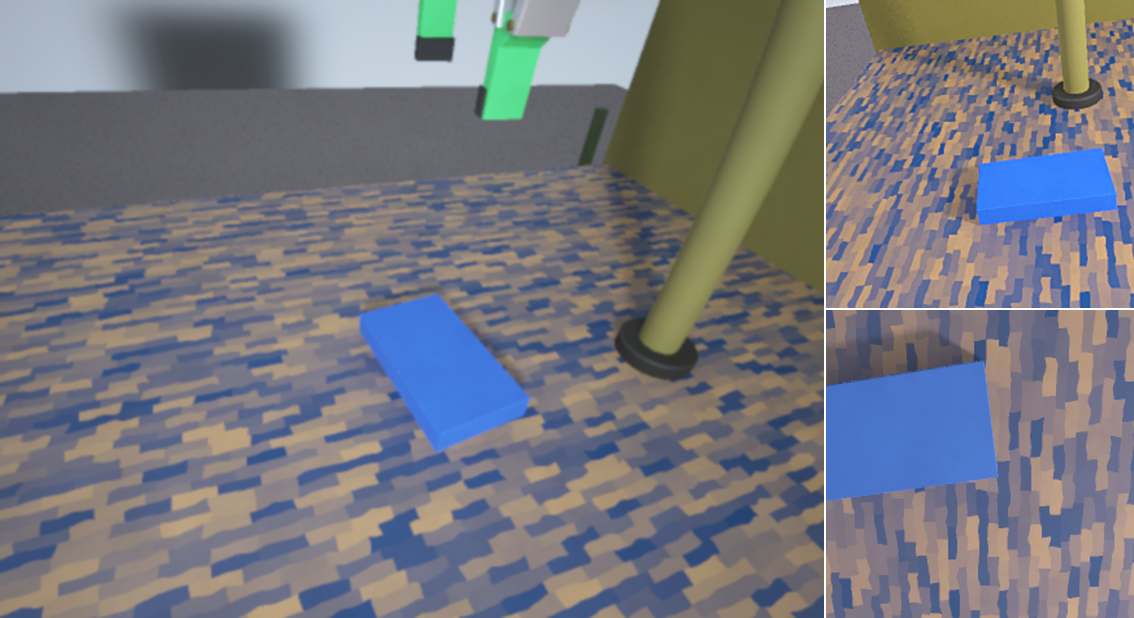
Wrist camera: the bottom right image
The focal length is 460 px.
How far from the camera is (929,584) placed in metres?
0.479

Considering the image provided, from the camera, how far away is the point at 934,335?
0.424m

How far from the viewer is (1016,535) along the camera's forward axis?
46.9 centimetres

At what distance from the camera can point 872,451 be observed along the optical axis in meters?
0.416

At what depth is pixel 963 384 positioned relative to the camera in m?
0.407
